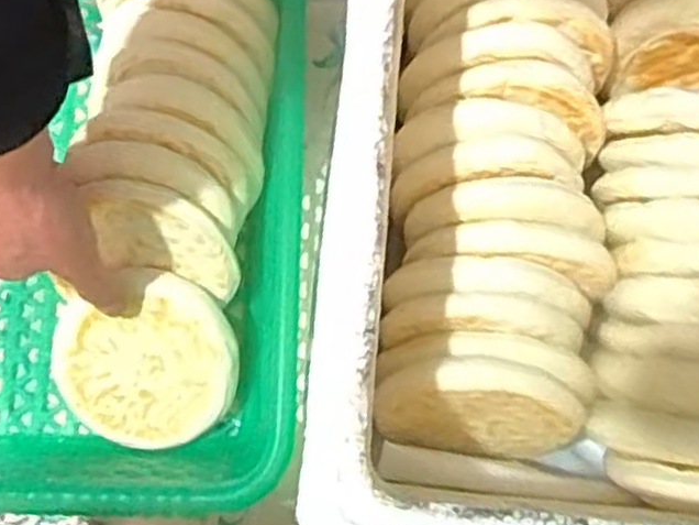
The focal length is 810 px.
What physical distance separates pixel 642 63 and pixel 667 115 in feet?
0.248

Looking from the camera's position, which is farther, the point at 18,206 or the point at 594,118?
the point at 594,118

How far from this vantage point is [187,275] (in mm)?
526

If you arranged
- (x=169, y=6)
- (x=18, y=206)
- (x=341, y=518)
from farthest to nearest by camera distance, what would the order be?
1. (x=169, y=6)
2. (x=18, y=206)
3. (x=341, y=518)

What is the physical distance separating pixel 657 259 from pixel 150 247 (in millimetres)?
300

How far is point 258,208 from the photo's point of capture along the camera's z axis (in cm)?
55.6

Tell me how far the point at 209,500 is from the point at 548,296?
21.6 centimetres

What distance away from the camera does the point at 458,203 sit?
452 mm

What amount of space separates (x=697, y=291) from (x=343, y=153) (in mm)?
213

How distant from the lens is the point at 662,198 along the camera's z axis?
1.490 ft

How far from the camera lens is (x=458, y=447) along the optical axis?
1.579 ft

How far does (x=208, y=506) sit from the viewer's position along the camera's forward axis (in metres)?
0.450

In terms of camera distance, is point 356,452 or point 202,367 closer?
point 356,452

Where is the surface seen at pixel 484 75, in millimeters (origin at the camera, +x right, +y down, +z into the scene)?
(76, -105, 459)

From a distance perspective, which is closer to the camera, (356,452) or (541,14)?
(356,452)

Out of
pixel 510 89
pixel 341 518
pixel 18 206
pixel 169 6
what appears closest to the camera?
pixel 341 518

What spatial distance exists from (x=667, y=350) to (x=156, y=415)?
1.033 feet

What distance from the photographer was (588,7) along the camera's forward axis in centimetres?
47.9

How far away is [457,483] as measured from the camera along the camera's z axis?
0.447 m

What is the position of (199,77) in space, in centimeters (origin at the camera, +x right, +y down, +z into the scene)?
(-9.4, -11.6, 50.6)

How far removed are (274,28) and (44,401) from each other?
298 millimetres

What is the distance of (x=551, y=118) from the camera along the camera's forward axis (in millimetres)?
463

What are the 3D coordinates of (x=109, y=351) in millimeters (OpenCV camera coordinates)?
(-155, 58, 522)
